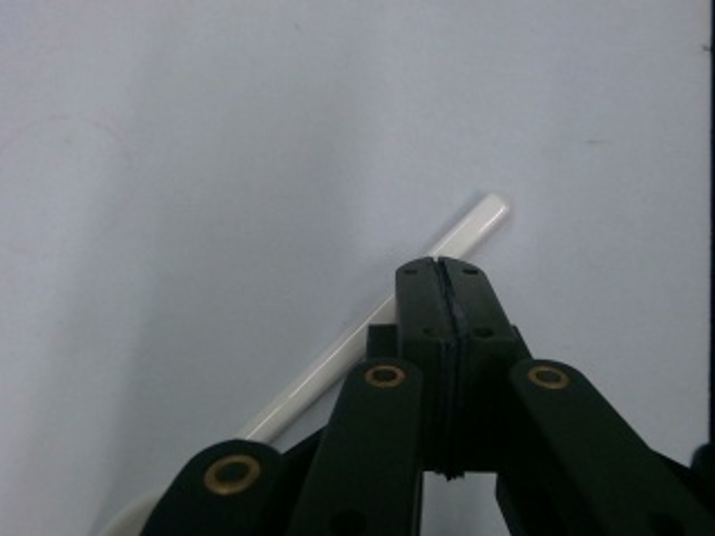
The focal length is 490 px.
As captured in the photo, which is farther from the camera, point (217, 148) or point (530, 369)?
point (217, 148)

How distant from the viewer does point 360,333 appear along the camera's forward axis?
119 mm

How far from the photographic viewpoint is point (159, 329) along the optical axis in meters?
0.12

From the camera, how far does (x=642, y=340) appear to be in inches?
4.52

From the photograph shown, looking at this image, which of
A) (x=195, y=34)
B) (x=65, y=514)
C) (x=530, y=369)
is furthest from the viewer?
(x=195, y=34)

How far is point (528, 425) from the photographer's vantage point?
0.200 feet

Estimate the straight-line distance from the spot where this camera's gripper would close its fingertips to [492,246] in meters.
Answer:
0.02

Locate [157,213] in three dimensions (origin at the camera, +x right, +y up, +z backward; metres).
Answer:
(-0.052, 0.014, -0.129)

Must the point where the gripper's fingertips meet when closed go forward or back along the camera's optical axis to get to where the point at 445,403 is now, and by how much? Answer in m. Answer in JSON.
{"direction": "back", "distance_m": 0.036}

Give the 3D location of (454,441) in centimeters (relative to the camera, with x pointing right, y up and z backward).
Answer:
(1.6, -2.8, -7.6)

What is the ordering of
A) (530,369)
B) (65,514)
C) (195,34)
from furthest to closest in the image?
(195,34), (65,514), (530,369)

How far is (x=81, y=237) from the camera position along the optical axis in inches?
5.10

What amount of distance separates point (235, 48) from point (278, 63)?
1.3 cm

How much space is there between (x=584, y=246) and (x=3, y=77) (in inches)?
6.49

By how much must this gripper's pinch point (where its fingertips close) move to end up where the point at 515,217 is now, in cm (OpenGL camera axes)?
(2.2, 1.9, -1.2)

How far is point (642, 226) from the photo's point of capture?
4.74 inches

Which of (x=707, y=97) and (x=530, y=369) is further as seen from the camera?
(x=707, y=97)

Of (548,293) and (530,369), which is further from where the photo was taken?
(548,293)

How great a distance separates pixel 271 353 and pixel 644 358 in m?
0.09

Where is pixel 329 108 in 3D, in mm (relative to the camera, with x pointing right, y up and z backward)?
(-7, 44, -132)

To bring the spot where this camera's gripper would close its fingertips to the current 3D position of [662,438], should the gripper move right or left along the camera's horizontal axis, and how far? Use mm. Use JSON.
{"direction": "right", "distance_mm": 54}

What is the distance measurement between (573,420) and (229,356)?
0.280ft

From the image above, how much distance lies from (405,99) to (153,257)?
79mm

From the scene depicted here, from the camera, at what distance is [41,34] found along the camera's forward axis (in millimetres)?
143

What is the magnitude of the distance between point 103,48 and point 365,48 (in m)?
0.07

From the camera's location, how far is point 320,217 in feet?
0.41

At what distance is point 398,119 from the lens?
5.14 inches
